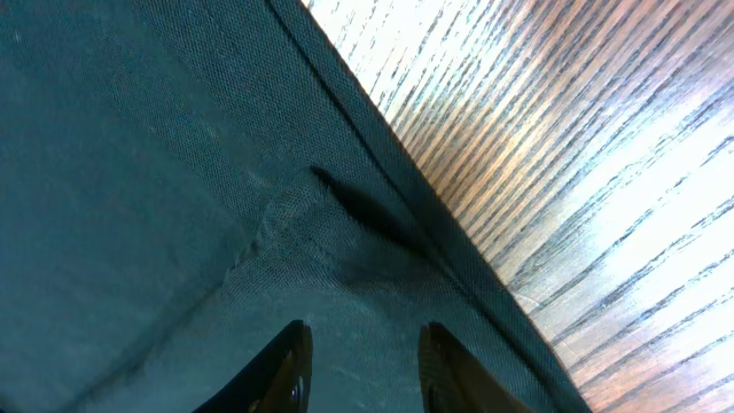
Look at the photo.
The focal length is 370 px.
Compared with the fingertips, the dark fabric @ (223, 210) sits off to the side by fifty-one millimetres to the left.
The fingertips would come level with the dark fabric @ (223, 210) after a forward move of fifty millimetres.
According to the wrist camera, the dark fabric @ (223, 210) sits relative to the claw's center line at thirteen millimetres up.
